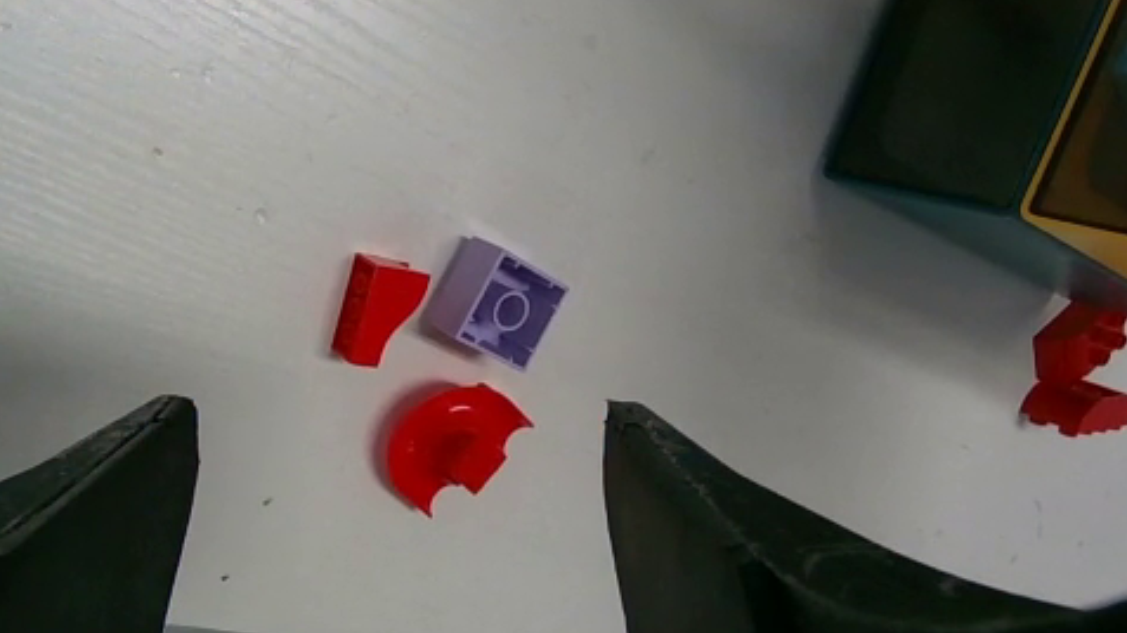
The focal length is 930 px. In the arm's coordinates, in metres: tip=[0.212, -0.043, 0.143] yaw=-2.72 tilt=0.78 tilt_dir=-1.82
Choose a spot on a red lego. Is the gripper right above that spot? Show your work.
Red lego: pixel (386, 289)
Going straight down, the gripper lands at: (165, 254)
Gap right in the picture ≈ 0.060 m
Gap up in the picture ≈ -0.015 m
Picture right, in the arm's axes = (cos(yaw), sin(yaw)) = (cos(-2.72), sin(-2.72)) = (-0.912, -0.409)
Picture up, in the arm's axes = (-sin(yaw), cos(yaw)) = (0.409, -0.912)
Move = gap right * picture right + gap up * picture up = 0.060 * (-0.912, -0.409) + (-0.015) * (0.409, -0.912) = (-0.061, -0.011) m
Target = tip + move = (0.212, -0.043) + (-0.061, -0.011) = (0.151, -0.054) m
Distance to move = sqrt((-0.061)^2 + (-0.011)^2) = 0.062 m
Lined up (within 0.02 m)? 0.062 >= 0.02, so no
